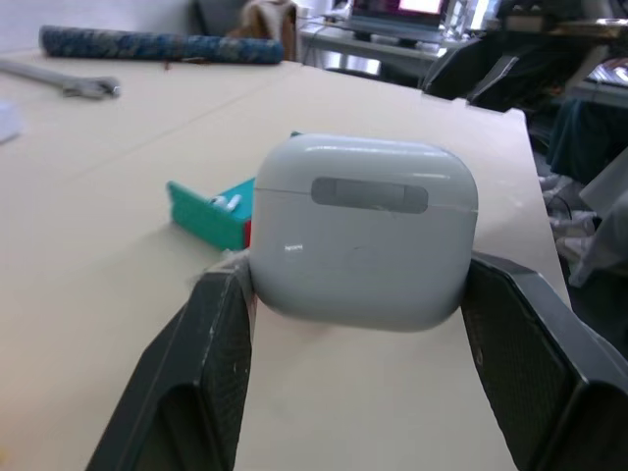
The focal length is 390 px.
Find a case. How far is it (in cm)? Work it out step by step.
Position in the image: (364, 231)
Edge pixels: (253, 222), (471, 243)
Apparent size = √((471 − 253)² + (243 − 222)²) = 219 px
Real size ≈ 5.0 cm
Distance = focal length × real size / apparent size = 390 × 5.0 / 219 = 8.9 cm
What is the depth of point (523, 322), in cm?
6.7
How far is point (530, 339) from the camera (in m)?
0.065
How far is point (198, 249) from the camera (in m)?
0.264
